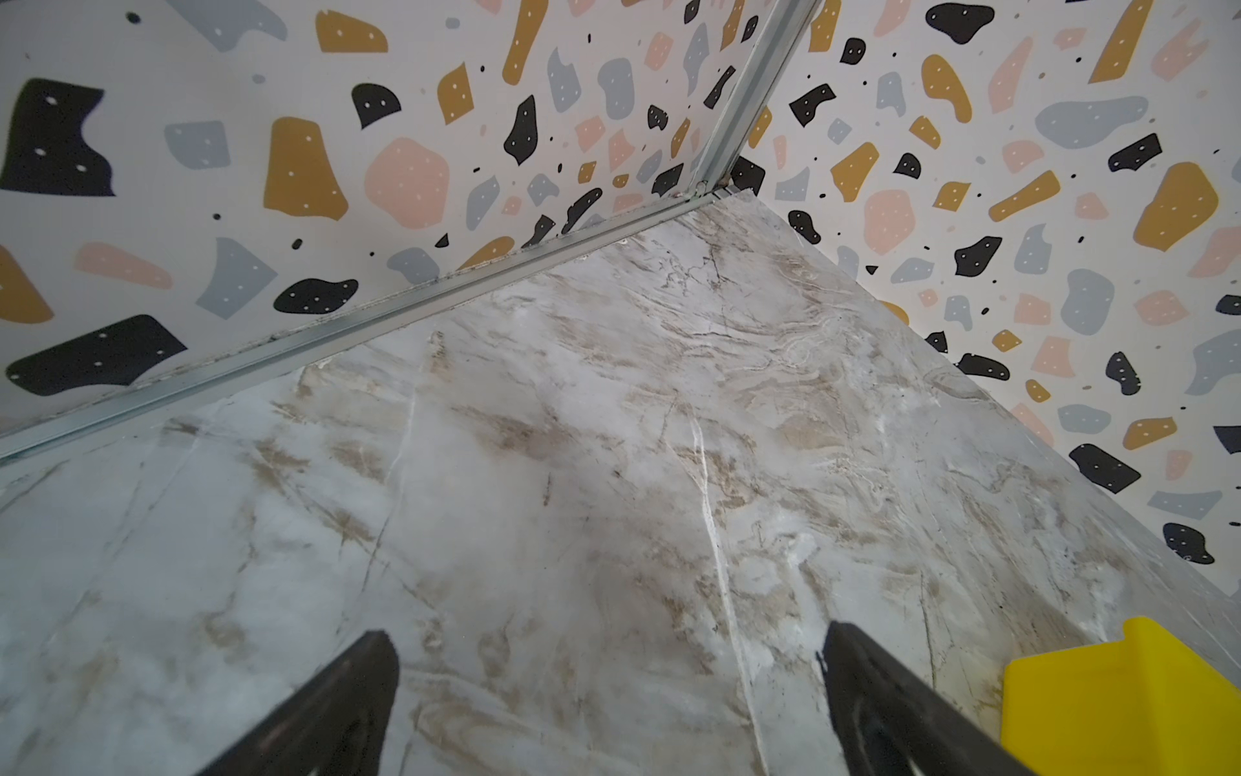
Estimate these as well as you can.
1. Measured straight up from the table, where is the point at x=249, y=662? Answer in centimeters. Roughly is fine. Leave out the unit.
0
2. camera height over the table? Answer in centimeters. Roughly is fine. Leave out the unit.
21
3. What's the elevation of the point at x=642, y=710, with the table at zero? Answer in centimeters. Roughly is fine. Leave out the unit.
0
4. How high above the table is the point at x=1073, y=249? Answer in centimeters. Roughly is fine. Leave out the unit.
12
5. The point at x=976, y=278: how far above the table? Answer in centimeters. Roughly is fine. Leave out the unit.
6
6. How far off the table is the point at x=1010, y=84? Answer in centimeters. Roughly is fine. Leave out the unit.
18
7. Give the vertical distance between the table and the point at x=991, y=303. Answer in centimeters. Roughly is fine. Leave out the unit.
5
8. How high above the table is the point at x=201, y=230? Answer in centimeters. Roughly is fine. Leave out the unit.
3
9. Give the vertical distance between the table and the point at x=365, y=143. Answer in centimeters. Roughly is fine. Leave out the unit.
6
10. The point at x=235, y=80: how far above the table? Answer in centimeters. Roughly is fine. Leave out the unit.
9
